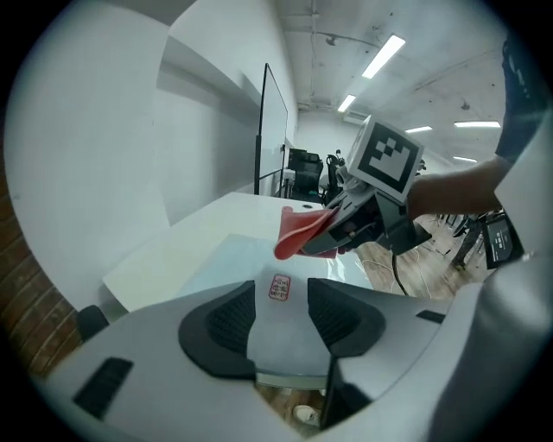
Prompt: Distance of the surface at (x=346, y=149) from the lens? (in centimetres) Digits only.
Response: 437.6

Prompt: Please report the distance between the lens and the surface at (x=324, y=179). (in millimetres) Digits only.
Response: 3065

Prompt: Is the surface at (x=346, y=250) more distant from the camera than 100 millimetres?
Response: yes

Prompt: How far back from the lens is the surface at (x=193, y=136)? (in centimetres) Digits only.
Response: 59.5

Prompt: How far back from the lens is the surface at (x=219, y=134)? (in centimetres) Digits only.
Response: 80.5

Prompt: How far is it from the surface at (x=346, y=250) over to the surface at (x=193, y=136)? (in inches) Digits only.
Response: 34.7

